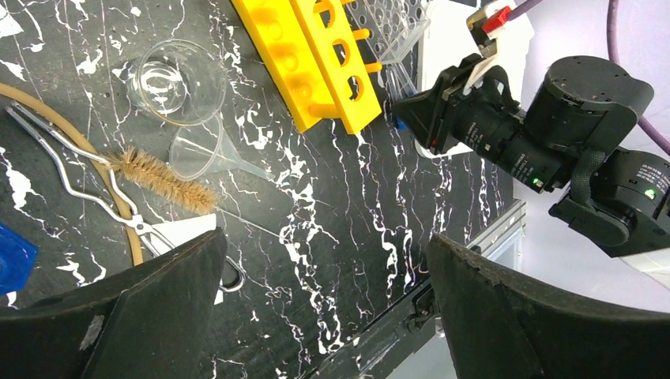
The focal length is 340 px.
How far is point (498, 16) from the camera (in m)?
0.282
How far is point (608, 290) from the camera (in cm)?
69.8
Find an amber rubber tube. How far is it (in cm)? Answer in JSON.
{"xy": [26, 98], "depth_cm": 22.9}
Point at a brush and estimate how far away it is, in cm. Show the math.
Position in the image: (145, 170)
Endpoints: (116, 153), (213, 208)
Size in the image = √((213 − 116)² + (208 − 153)²) = 112 px
Actual size ≈ 8.8 cm
Distance = focal length × actual size ÷ size in the image = 340 × 8.8 ÷ 112 = 26.7 cm
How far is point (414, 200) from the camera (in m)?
0.521
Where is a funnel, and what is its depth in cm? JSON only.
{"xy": [215, 155], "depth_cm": 28.5}
